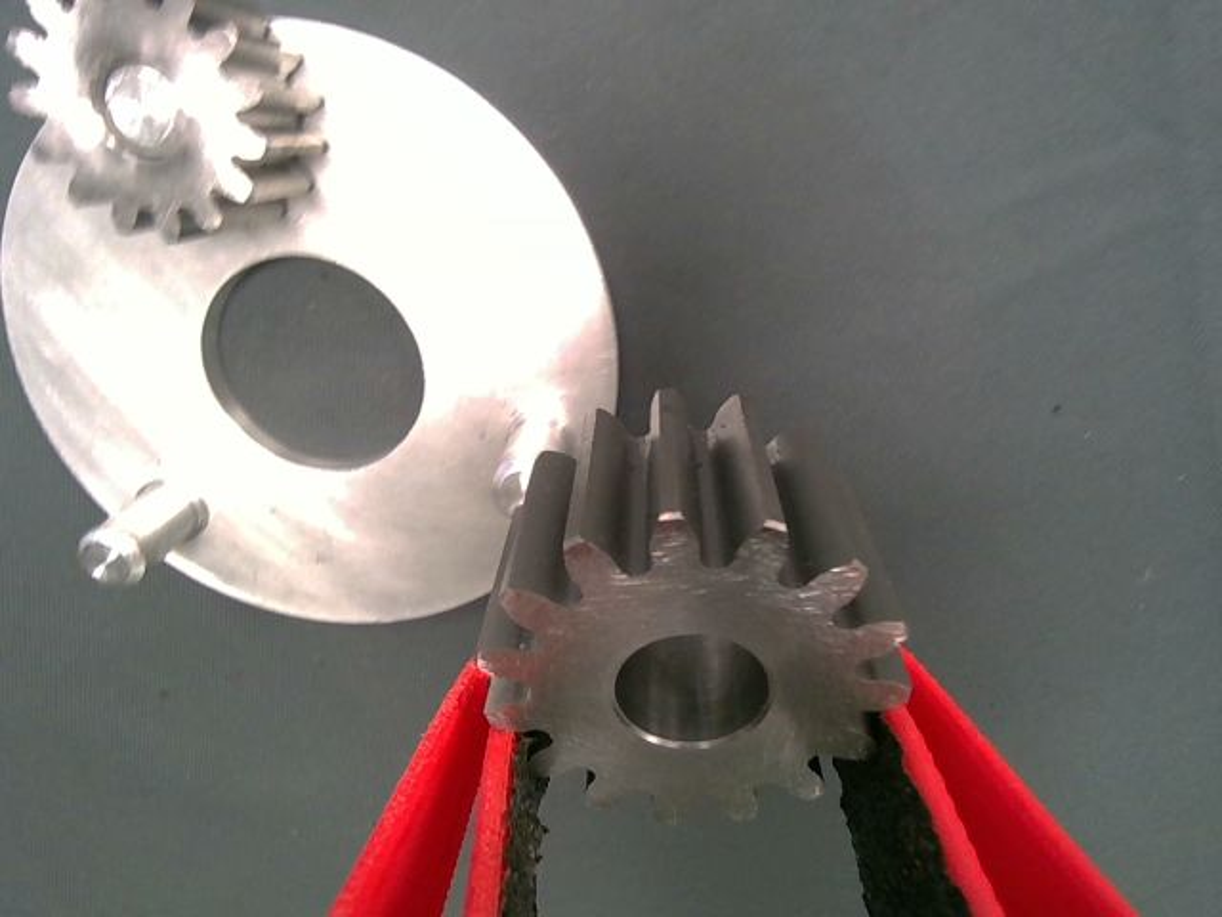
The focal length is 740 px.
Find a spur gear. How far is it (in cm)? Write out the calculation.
Location: (690, 629)
Edge pixels: (488, 613), (894, 598)
Apparent size = sqrt((894 - 488)**2 + (613 - 598)**2) = 406 px
Physical size ~ 3.9 cm
Distance = focal length * physical size / apparent size = 740 * 3.9 / 406 = 7.1 cm
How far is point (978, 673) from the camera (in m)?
0.197
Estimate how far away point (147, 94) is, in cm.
11.3
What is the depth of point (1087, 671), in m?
0.197
